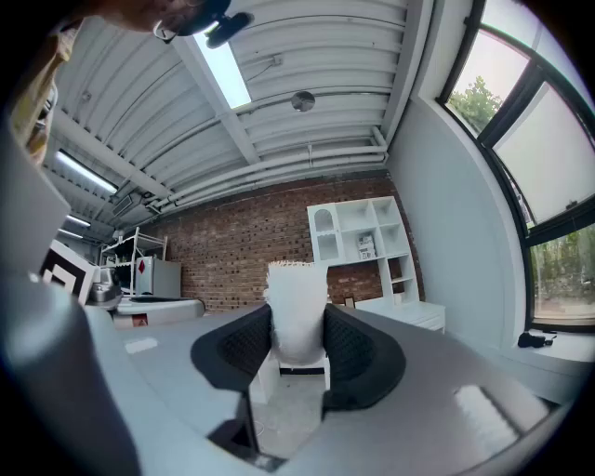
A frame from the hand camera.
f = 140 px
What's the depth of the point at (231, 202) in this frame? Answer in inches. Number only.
81.3
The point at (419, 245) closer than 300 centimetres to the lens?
Yes
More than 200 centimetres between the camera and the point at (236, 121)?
No
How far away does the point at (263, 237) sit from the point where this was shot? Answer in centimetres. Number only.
181.3
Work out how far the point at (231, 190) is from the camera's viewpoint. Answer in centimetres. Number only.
191.3
